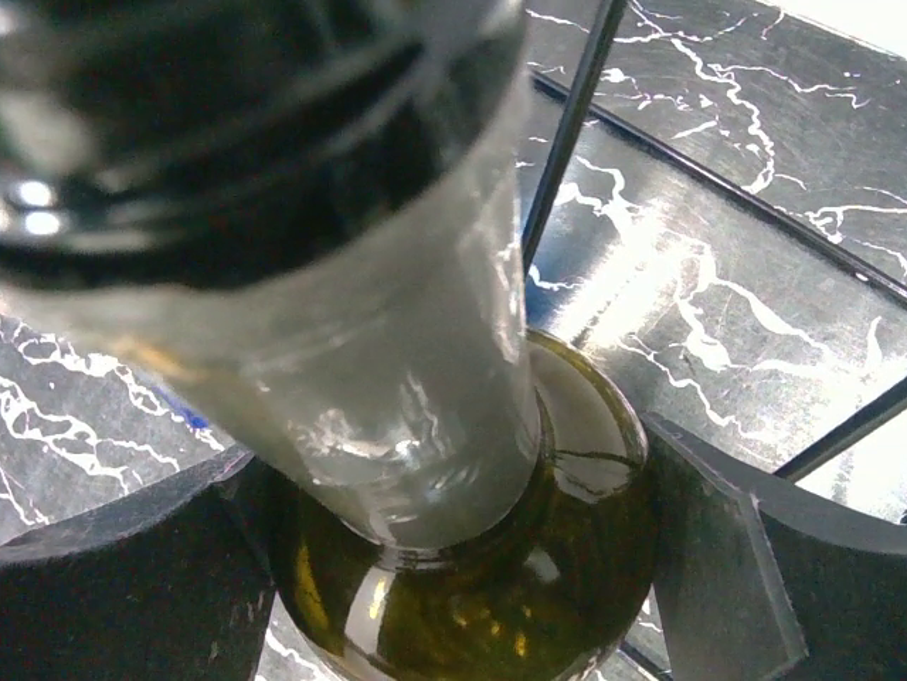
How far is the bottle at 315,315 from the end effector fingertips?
Approx. 98 mm.
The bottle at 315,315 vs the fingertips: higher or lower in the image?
Higher.
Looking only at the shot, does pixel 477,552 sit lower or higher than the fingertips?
Lower.
